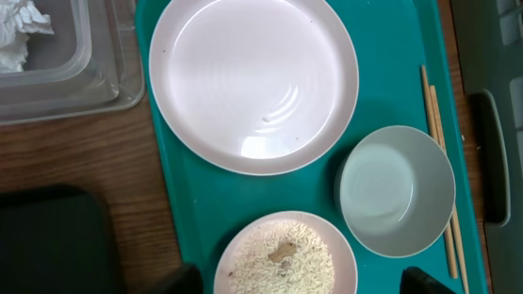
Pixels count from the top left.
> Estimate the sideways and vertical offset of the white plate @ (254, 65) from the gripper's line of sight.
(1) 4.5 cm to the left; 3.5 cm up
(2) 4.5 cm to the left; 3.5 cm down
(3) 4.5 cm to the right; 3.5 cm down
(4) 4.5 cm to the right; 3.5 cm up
(1) 4.5 cm to the left; 3.5 cm up
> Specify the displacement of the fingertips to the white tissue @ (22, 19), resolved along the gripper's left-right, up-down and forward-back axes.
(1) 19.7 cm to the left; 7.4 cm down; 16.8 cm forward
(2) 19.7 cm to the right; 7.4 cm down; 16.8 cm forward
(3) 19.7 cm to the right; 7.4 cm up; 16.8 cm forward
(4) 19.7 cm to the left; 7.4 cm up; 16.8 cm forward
(4) 19.7 cm to the left; 7.4 cm up; 16.8 cm forward
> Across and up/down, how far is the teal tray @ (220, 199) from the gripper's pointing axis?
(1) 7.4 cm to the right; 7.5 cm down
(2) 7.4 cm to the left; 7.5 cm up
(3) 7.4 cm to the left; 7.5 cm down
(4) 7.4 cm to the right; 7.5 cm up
(3) 7.4 cm to the left; 7.5 cm down
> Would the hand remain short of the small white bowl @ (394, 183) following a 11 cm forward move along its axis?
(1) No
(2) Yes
(2) Yes
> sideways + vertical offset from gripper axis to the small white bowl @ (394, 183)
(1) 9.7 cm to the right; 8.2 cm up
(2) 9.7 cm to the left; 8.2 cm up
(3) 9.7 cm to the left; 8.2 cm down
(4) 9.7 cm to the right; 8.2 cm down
(4) 9.7 cm to the right; 8.2 cm down
